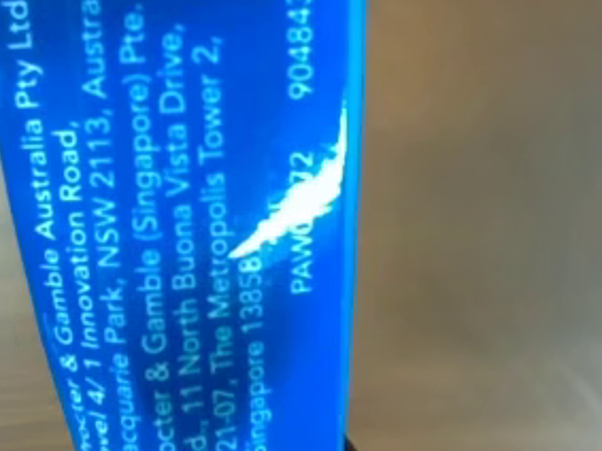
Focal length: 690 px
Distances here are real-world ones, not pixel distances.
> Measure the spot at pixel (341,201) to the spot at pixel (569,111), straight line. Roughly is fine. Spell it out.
Nineteen centimetres.
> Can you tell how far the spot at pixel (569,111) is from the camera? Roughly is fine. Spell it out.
Twenty-two centimetres.
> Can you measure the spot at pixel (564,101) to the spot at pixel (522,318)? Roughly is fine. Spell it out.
Seven centimetres.
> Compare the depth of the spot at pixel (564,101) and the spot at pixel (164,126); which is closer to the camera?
The spot at pixel (164,126).
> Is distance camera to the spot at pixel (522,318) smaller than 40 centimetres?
Yes.
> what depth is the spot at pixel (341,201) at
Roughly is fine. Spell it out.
Five centimetres.
